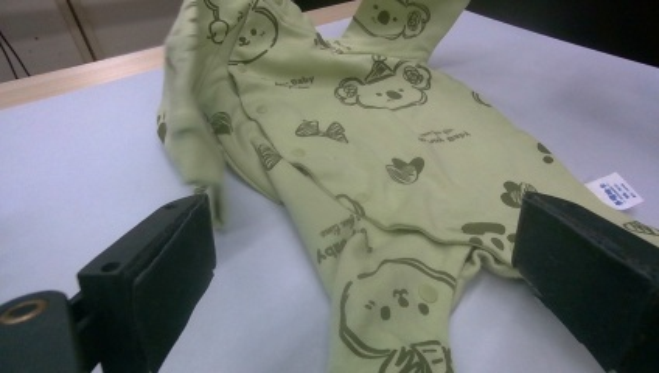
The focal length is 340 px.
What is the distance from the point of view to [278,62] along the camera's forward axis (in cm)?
29.5

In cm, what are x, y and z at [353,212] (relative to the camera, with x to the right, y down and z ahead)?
(1.4, 1.5, 19.8)

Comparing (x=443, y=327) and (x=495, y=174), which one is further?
(x=495, y=174)

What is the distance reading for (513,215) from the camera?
0.21m

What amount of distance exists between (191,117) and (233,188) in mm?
55

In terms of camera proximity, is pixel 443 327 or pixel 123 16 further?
pixel 123 16

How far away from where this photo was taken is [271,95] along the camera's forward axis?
0.28m

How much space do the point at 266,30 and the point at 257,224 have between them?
0.18 metres

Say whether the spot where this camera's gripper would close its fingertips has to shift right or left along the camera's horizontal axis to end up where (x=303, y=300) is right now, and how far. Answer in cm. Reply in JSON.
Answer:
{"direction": "left", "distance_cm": 2.2}

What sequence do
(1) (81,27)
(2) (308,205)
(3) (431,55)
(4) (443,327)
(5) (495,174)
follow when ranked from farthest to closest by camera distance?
(1) (81,27) → (3) (431,55) → (5) (495,174) → (2) (308,205) → (4) (443,327)

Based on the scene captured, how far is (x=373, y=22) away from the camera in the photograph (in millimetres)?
337

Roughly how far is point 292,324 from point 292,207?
0.07 meters

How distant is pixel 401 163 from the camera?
23.9cm

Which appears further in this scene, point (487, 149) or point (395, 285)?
point (487, 149)

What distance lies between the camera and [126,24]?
4.012ft

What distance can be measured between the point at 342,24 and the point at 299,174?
30.8 cm

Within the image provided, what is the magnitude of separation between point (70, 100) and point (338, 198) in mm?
246

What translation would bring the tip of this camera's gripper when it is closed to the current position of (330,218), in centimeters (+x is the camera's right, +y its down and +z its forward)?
(-0.9, 1.0, 7.2)

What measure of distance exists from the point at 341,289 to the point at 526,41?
44.9 cm

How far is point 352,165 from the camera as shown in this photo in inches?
9.03

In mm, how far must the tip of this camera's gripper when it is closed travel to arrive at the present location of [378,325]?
59

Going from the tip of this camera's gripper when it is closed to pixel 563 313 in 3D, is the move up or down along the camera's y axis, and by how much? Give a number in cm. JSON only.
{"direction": "down", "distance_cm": 2.3}

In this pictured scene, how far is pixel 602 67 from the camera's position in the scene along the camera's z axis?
39.3 cm

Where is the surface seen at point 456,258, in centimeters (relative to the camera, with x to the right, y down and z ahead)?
(6.7, 3.9, 17.8)

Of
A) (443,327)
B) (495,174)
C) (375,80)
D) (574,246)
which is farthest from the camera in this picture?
(375,80)

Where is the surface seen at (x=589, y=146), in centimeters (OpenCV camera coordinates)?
(21.4, -3.2, 27.6)

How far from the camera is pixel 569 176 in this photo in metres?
0.24
